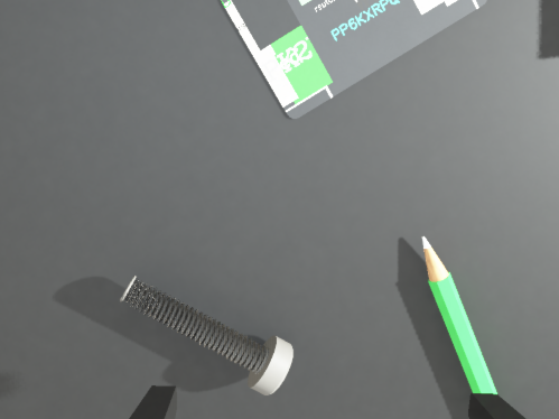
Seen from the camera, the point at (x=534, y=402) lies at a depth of 25.5 cm.
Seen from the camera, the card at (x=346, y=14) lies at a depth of 21.4 cm.
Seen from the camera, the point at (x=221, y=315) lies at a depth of 23.6 cm.
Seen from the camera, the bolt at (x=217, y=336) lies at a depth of 22.0 cm.
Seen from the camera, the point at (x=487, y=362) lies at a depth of 24.9 cm.
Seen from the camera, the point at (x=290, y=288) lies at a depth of 23.5 cm.
